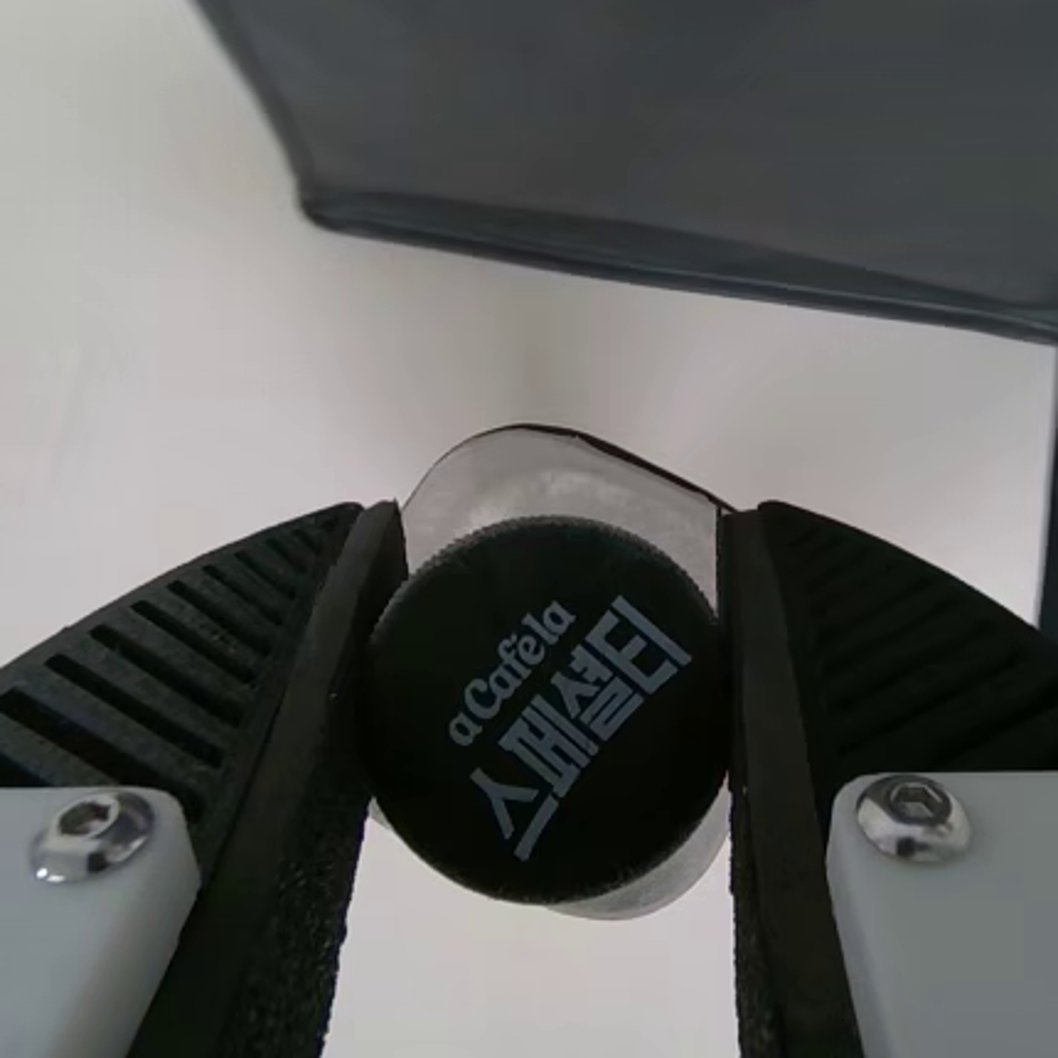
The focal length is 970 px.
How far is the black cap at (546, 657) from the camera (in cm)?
9.4
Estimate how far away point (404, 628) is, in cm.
9.5
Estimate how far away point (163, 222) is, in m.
0.349
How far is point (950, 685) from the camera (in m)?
0.083
